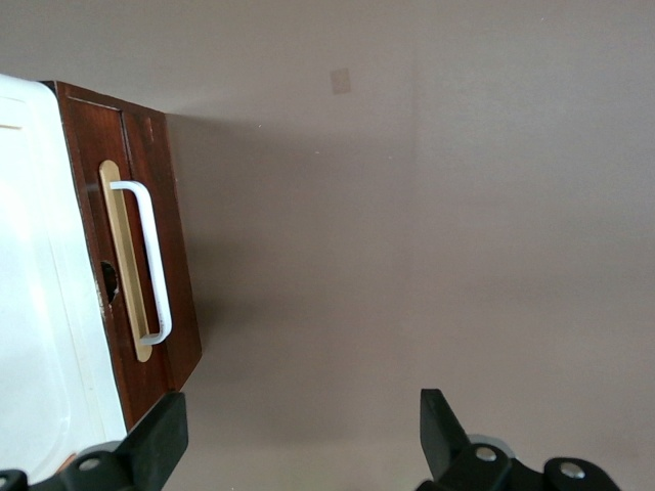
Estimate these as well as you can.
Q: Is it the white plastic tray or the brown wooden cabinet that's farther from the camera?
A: brown wooden cabinet
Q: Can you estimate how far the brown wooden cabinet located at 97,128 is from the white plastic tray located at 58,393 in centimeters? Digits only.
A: 23.3
